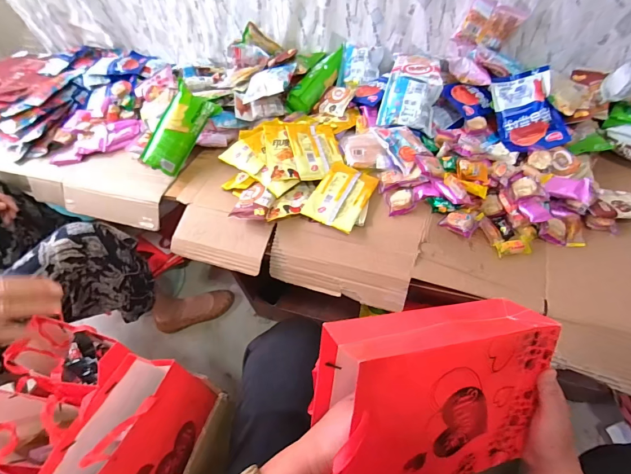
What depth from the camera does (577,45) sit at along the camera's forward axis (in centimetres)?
71.6

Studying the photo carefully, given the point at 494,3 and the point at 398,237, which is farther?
the point at 494,3

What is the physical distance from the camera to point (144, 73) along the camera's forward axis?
110.0cm

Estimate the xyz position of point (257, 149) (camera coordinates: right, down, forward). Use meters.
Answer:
(-0.119, -0.180, 0.722)

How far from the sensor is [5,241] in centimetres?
95.5

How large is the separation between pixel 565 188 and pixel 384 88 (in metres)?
0.428

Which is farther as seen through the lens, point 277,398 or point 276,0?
point 276,0

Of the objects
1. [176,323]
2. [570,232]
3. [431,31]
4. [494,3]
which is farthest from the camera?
[176,323]

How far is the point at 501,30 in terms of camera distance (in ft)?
2.344

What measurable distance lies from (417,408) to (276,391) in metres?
0.253

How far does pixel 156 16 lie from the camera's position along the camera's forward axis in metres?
1.055

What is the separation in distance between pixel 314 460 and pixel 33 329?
54.6 centimetres

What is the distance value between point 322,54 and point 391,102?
29.4cm

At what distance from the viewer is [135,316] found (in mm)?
906

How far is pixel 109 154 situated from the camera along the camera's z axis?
92.8 cm

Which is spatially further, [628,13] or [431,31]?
[431,31]

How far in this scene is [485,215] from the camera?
637mm

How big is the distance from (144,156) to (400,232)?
59.2cm

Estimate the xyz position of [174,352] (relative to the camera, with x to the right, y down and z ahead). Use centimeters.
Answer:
(-46.6, 38.4, 115.1)

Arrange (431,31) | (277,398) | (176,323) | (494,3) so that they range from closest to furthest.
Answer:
(277,398), (494,3), (431,31), (176,323)

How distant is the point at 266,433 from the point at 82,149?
2.887 ft

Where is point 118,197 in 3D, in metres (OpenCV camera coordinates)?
(-0.477, -0.094, 0.858)

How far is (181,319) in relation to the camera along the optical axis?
3.520ft
